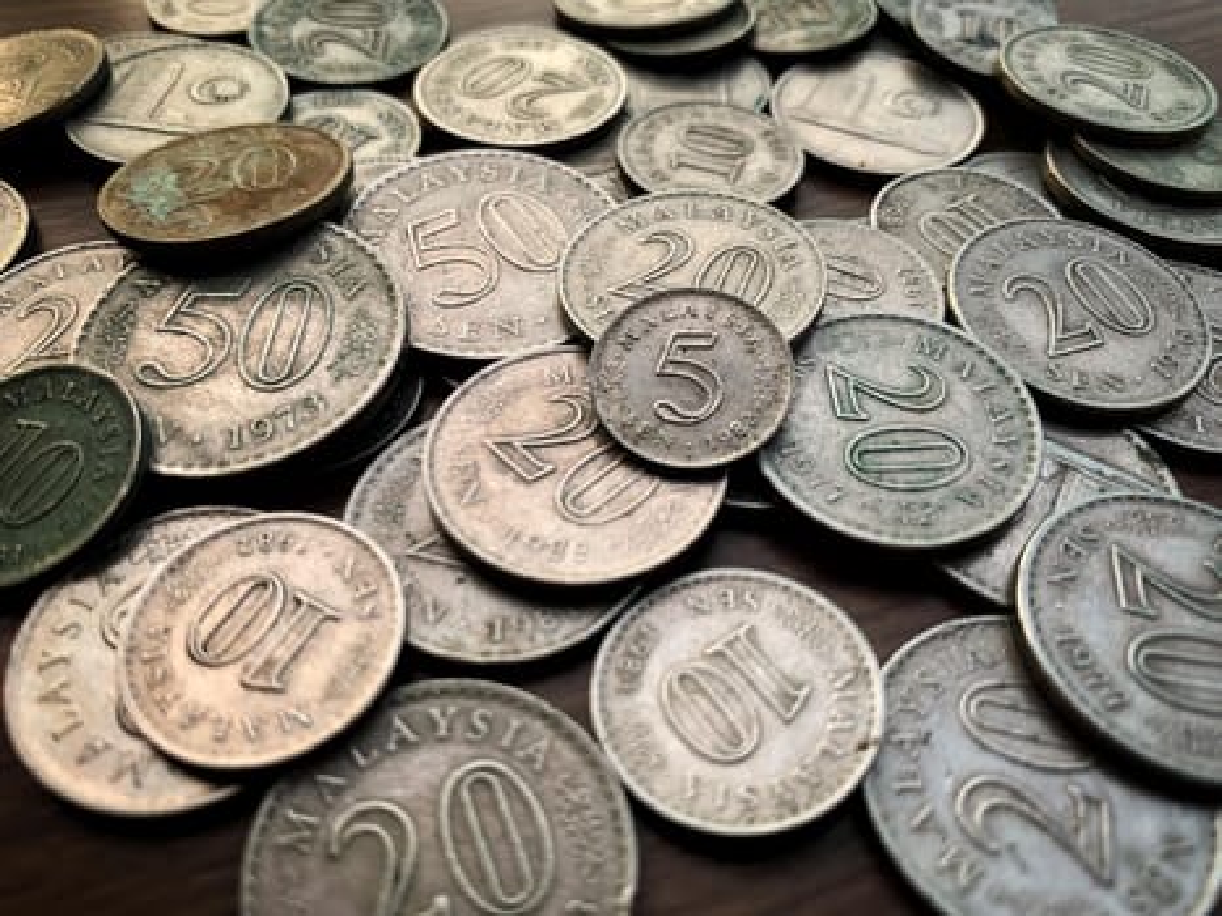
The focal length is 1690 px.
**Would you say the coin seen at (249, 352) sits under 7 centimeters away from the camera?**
Nope.

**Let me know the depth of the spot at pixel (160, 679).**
Somewhere near 12.2 centimeters.

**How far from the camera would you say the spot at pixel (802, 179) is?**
The spot at pixel (802, 179) sits about 16.5 centimeters away.

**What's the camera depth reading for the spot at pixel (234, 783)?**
I'd say 11.9 centimeters.

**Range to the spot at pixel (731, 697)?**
The depth is 12.3 centimeters.

